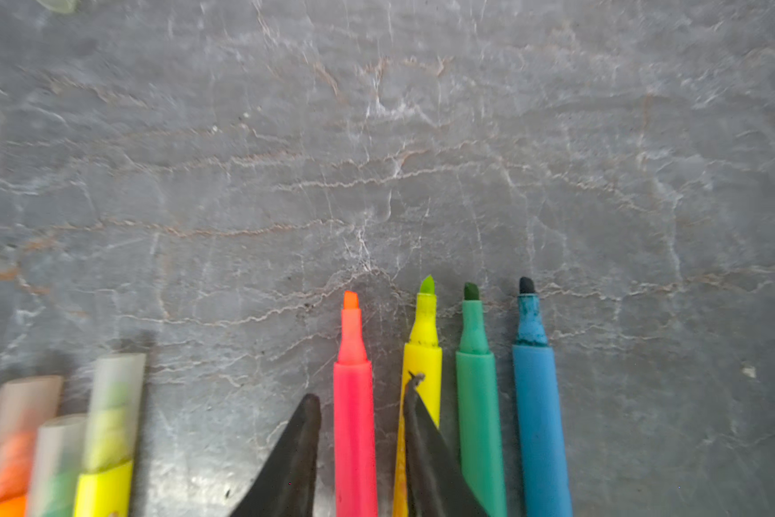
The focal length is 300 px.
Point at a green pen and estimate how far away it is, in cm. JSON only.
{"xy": [483, 469], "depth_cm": 10.9}
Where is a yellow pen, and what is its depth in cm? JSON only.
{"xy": [104, 486], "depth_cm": 10.3}
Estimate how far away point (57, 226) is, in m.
0.13
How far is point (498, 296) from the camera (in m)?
0.13
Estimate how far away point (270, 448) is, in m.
0.12
